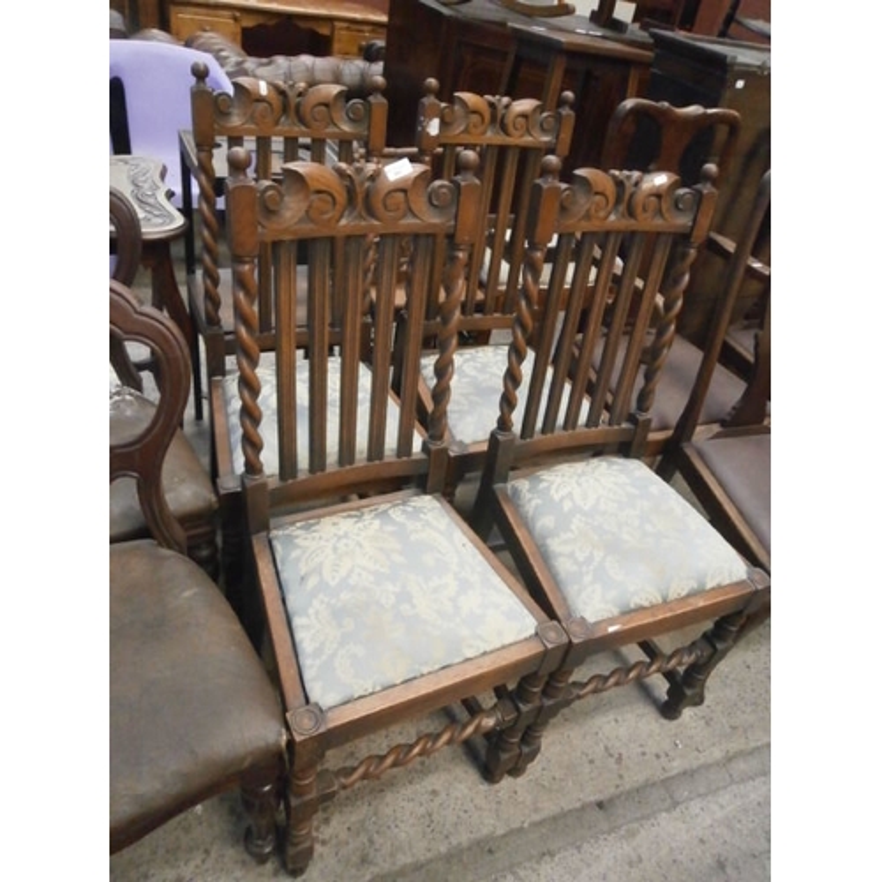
camera depth of the balloon back chair near (x=177, y=641): 1.27 metres.
the pale floral damask seat cushion near (x=390, y=598) real width: 0.37 metres.
camera range to the pale floral damask seat cushion near (x=390, y=598): 1.38 metres.
